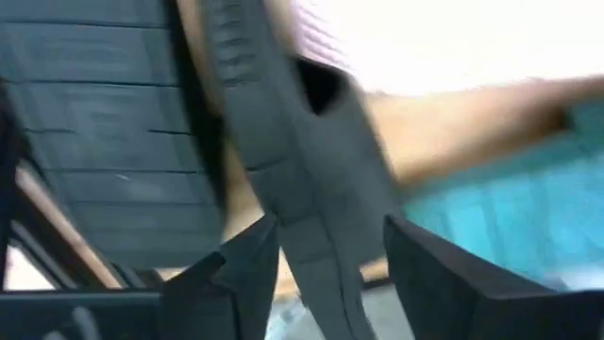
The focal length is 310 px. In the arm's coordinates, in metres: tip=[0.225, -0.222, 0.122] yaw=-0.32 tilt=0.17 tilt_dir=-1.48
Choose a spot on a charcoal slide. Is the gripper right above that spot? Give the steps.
Charcoal slide: pixel (316, 246)
Where the gripper would land: (323, 184)
Gap right in the picture ≈ -0.003 m
Gap up in the picture ≈ -0.028 m
Picture right, in the arm's axes = (cos(yaw), sin(yaw)) = (cos(-0.32), sin(-0.32)) = (0.949, -0.315)
Picture up, in the arm's axes = (-sin(yaw), cos(yaw)) = (0.315, 0.949)
Move = gap right × picture right + gap up × picture up = -0.003 × (0.949, -0.315) + (-0.028) × (0.315, 0.949) = (-0.012, -0.026) m
Goal = tip + move = (0.225, -0.222) + (-0.012, -0.026) = (0.213, -0.248) m
Length of the move = √((-0.012)² + (-0.026)²) = 0.029 m
Lined up (within 0.02 m)? 0.029 ≥ 0.02, so no
